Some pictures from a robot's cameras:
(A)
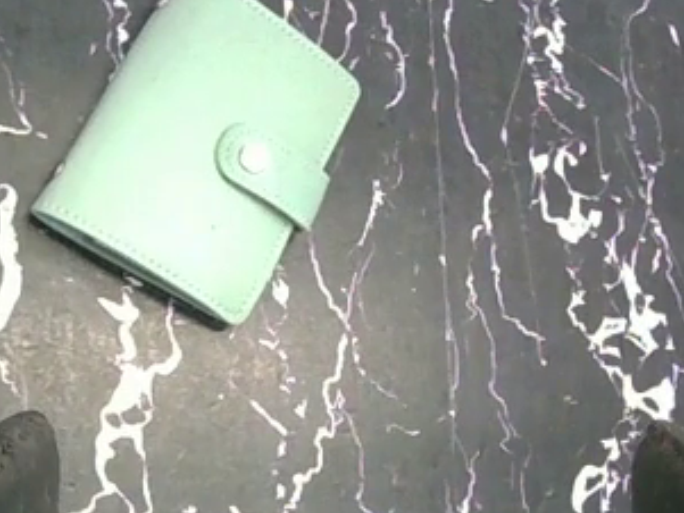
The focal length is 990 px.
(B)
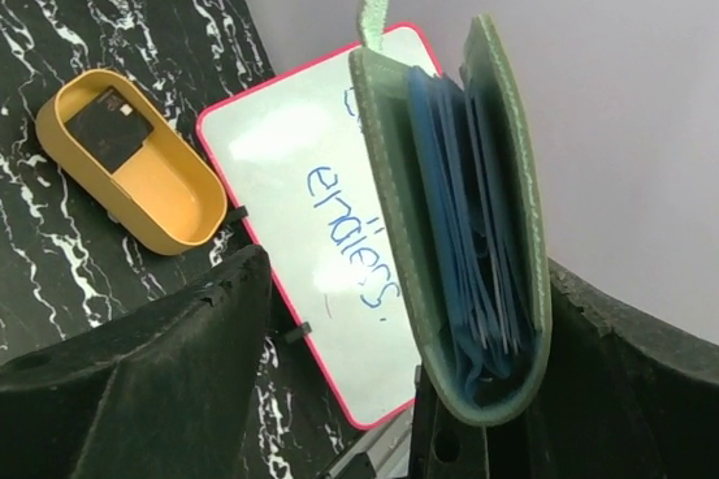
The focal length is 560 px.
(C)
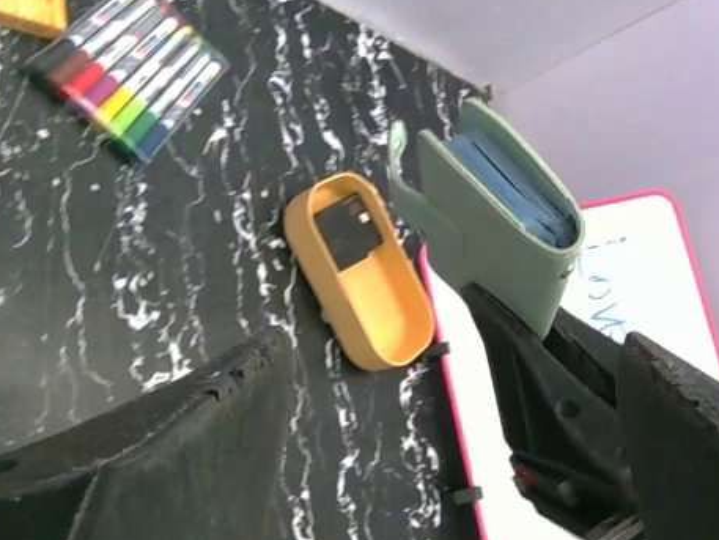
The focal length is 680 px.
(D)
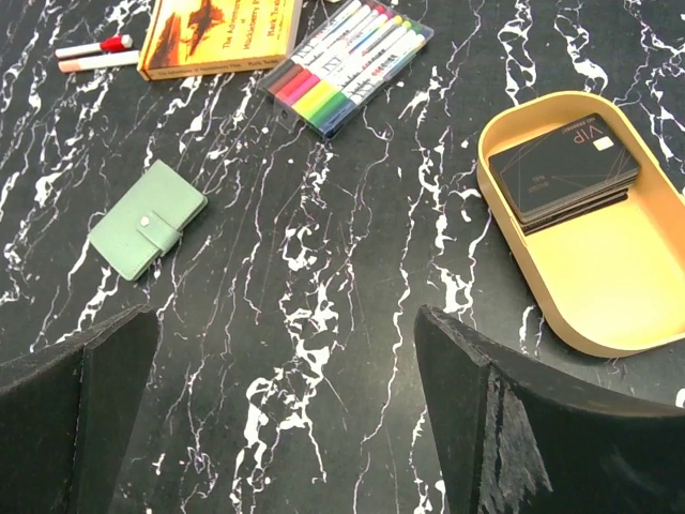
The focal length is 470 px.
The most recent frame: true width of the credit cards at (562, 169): 90mm
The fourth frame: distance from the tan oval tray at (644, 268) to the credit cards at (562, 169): 88mm
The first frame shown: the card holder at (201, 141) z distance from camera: 329mm
